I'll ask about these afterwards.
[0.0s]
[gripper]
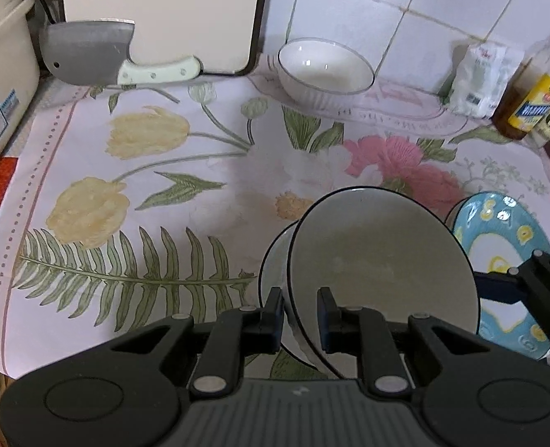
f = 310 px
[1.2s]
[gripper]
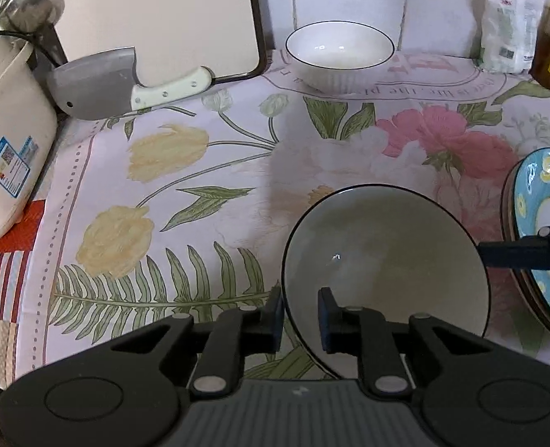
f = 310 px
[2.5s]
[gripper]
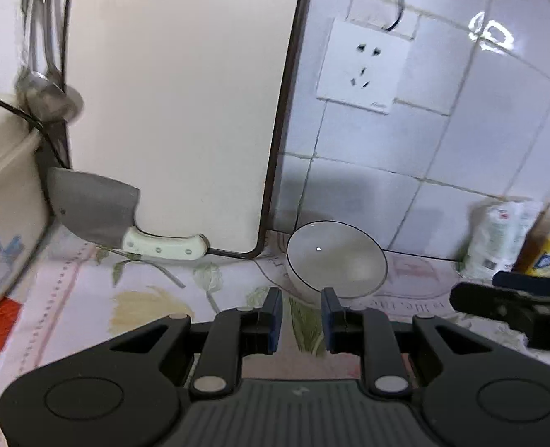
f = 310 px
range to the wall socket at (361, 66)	28.7 cm
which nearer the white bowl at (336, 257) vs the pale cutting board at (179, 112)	the pale cutting board
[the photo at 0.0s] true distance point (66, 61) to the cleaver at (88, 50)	4.0 cm
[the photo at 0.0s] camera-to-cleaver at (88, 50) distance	31.0 cm
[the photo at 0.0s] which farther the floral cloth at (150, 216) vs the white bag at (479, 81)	the white bag
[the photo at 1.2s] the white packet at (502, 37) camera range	28.8 cm
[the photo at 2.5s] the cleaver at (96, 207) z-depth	35.9 cm
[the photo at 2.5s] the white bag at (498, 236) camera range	37.1 cm
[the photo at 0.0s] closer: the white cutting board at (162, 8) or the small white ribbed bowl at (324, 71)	the white cutting board
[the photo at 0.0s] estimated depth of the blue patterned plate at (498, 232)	30.0 cm
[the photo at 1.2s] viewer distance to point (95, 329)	23.5 cm
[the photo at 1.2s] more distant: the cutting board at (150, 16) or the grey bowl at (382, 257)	the cutting board
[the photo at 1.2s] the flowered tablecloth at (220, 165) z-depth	30.0 cm
